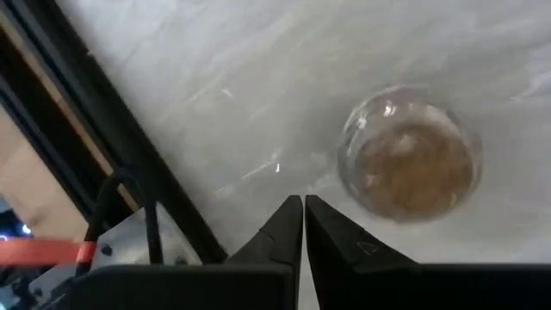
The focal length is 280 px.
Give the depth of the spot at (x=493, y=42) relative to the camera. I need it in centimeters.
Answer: The spot at (x=493, y=42) sits about 10.5cm away.
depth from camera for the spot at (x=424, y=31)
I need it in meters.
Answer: That's 0.110m.
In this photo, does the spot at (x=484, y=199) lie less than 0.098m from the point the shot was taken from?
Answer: Nope.
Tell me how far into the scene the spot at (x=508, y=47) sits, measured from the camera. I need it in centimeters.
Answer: Roughly 10.4cm from the viewpoint.
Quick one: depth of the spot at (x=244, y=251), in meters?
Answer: 0.063m from the camera.
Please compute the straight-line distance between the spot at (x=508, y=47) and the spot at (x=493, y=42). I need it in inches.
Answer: ~0.2in
